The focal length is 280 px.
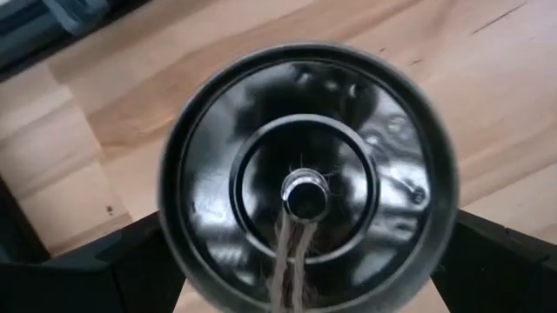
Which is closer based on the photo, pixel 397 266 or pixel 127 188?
pixel 397 266

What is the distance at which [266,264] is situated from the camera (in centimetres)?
7.3

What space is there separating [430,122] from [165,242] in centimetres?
7.7

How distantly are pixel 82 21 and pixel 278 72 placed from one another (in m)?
0.110

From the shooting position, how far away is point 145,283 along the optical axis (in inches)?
2.72

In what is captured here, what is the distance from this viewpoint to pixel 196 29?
0.146m

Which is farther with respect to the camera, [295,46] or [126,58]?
[126,58]

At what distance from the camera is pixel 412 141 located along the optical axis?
2.86 inches

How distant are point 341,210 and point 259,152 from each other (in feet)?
0.086

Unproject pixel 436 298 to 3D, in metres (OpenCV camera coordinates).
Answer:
(0.090, 0.081, 0.162)

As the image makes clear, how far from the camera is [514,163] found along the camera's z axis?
154 mm

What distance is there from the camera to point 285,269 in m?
0.073

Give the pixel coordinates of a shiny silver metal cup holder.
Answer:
(305, 174)

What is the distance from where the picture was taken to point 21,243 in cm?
15.4

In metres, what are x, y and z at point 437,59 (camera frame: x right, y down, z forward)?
(0.083, -0.053, 0.148)

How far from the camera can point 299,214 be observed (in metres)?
0.070

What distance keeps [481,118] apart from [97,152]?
0.210 m

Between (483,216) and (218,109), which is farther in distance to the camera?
(483,216)
